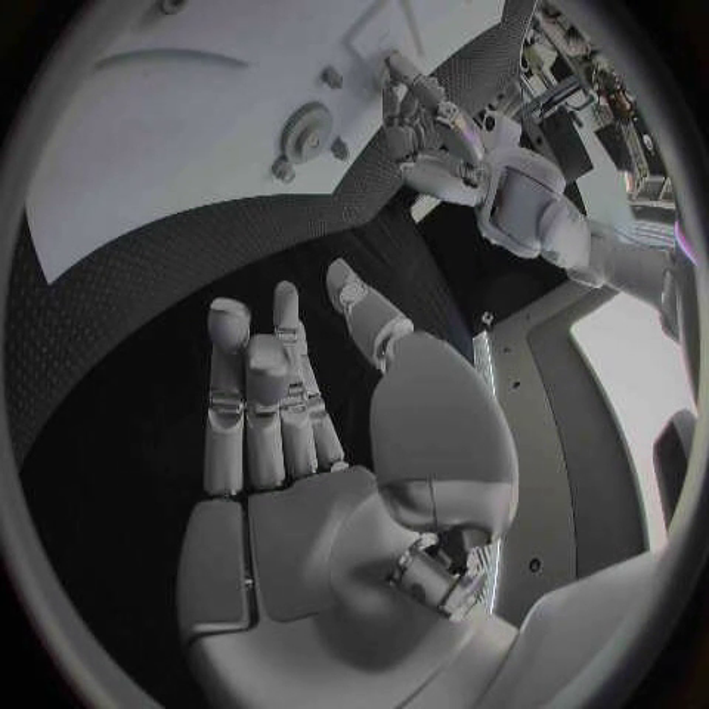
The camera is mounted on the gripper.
Q: which is nearer, the spot at pixel (306, 175) or the spot at pixel (334, 176)
a: the spot at pixel (334, 176)
b: the spot at pixel (306, 175)
A: b
Q: Give me the direct distance from the spot at pixel (262, 161) to the spot at pixel (386, 177).
a: 160 cm
b: 315 cm
c: 41 cm
d: 81 cm
A: c
Q: How far apart are the spot at pixel (334, 176) and the spot at pixel (232, 173) in real space, point to point?
a: 64 cm
b: 19 cm
c: 116 cm
d: 35 cm
A: b
Q: Say the depth of the spot at pixel (367, 237).
a: 169 cm
b: 88 cm
A: a
Q: How much distance lies between the spot at pixel (300, 201) and the spot at pixel (367, 237), point to point?
a: 340 cm
b: 735 cm
c: 158 cm
A: c
Q: I'd like the distance from the camera to the spot at pixel (386, 177).
a: 44 cm
b: 28 cm
A: a
Q: Which is more close to camera, the spot at pixel (300, 201) or the spot at pixel (262, 161)?
a: the spot at pixel (300, 201)
b: the spot at pixel (262, 161)
A: b
Q: How far into the scene is the spot at pixel (232, 173), counting from the camera?
a: 122 cm
b: 14 cm
c: 59 cm
d: 28 cm
A: b
